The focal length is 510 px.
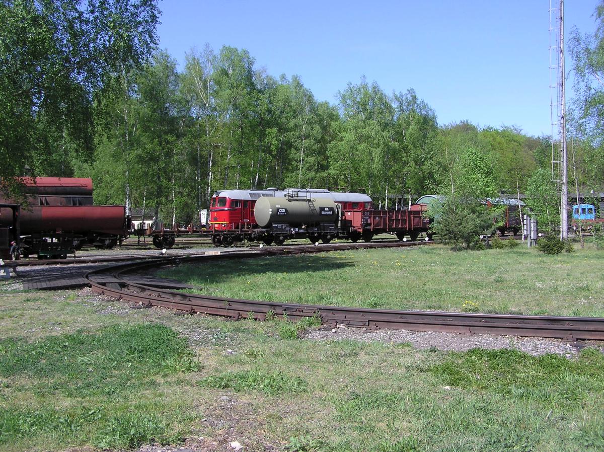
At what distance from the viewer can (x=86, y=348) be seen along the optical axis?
7.32m

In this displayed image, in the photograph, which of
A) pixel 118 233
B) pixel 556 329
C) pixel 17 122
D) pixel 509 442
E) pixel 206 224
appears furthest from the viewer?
pixel 206 224

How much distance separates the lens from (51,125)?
653 inches

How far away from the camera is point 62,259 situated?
22234 millimetres

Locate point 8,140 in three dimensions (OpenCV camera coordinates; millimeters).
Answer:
(-8493, -2486, 14906)

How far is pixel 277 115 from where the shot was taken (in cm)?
5141

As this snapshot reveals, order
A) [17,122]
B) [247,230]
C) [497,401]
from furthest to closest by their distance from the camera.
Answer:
[247,230] > [17,122] > [497,401]

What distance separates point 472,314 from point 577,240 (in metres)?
29.1

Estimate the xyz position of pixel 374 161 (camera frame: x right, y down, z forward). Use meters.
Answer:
(7.45, -6.62, 53.06)

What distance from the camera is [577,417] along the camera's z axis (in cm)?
466

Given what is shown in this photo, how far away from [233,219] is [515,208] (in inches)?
1052

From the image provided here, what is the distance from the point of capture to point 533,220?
30062 mm

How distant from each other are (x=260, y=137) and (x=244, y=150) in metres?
2.93

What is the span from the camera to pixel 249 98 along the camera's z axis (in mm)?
47344

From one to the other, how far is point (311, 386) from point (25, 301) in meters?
8.69

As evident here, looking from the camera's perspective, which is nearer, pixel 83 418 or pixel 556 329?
pixel 83 418

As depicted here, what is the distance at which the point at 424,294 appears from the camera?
40.5ft

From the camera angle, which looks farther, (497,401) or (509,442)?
(497,401)

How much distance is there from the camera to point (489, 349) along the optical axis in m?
7.18

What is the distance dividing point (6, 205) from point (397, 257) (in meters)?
15.8

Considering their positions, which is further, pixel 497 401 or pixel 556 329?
pixel 556 329

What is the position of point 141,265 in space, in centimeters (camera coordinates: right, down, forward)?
(-576, 142, 1848)

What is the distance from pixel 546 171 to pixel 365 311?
105 feet
